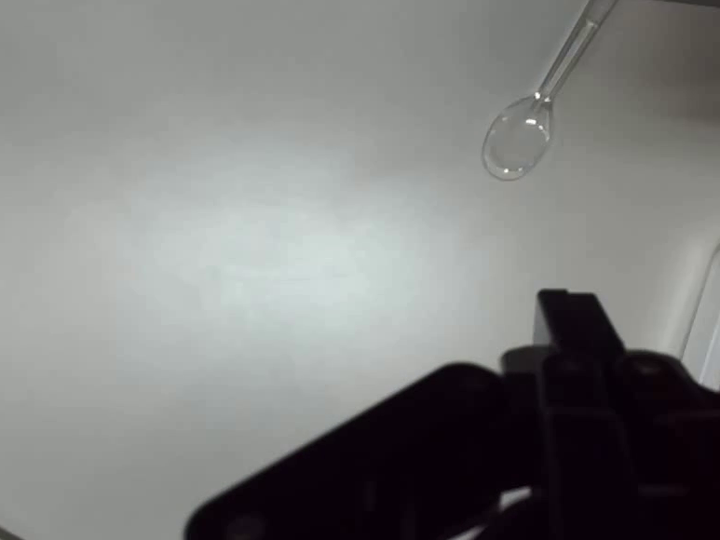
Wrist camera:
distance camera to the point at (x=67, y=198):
0.376 meters.
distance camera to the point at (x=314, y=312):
0.367 meters.
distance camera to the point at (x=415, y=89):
0.324 meters.
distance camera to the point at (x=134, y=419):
0.408 meters.
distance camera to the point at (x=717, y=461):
0.089 meters.
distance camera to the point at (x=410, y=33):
0.318 meters.
